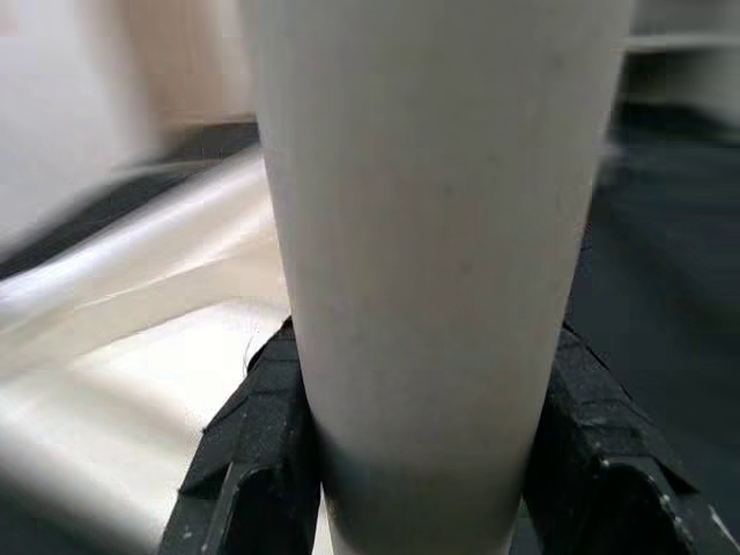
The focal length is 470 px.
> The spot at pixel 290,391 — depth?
Roughly 66 mm
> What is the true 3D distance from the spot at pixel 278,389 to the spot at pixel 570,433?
Roughly 40 mm
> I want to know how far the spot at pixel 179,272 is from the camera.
Roughly 309 mm
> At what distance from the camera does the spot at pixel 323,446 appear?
Roughly 67 mm
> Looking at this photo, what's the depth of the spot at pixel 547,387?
Roughly 65 mm
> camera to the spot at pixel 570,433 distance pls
Roughly 61 mm
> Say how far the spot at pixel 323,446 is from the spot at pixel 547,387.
Roughly 33 mm
